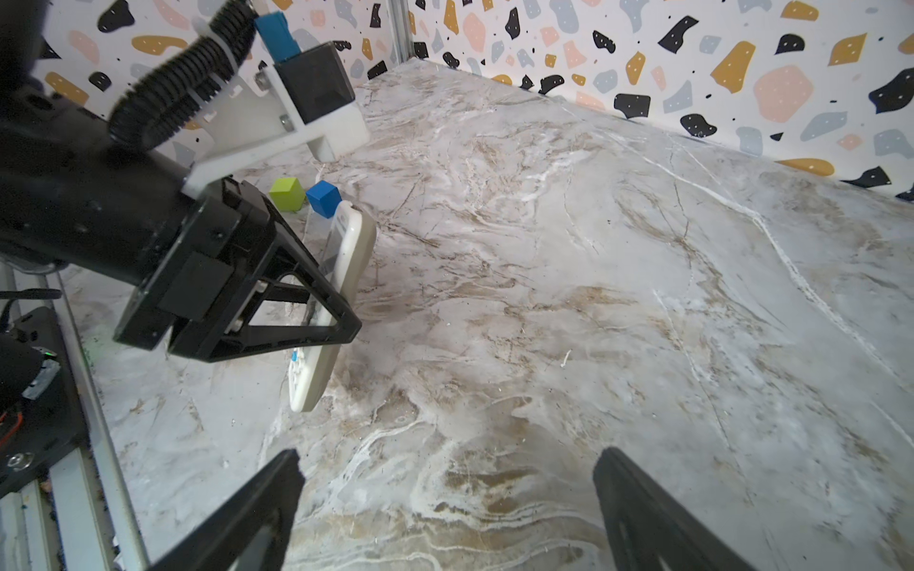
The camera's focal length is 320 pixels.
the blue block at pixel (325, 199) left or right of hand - left
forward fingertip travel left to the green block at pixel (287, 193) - 37 cm
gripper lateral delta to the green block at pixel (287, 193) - 21 cm left
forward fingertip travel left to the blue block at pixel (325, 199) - 35 cm
